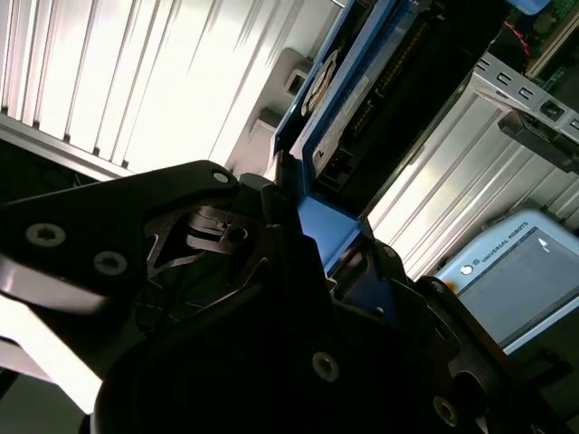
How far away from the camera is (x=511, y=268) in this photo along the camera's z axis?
532 millimetres

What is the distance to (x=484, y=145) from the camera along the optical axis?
0.47 metres

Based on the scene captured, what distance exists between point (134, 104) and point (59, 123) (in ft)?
0.35

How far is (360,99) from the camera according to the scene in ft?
0.40

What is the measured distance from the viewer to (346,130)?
0.413 ft

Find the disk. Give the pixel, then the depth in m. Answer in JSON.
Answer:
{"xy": [384, 95], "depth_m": 0.117}

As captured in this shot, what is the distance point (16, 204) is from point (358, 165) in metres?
0.10

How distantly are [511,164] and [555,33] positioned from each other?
0.16 metres

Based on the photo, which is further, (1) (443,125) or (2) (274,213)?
(1) (443,125)

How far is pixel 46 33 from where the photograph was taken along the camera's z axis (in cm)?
41.1

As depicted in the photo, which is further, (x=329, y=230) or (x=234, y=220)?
(x=329, y=230)

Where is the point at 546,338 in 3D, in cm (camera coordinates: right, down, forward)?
(135.4, 64.7, 185.3)

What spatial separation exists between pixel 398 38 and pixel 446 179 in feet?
1.40

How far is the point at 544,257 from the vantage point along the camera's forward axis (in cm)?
52.2

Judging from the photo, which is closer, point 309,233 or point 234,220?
point 234,220

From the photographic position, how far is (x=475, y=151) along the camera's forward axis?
1.558 ft

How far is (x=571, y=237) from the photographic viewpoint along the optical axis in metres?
0.50

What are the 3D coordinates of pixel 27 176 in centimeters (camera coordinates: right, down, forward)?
(-104.1, -15.4, 141.3)
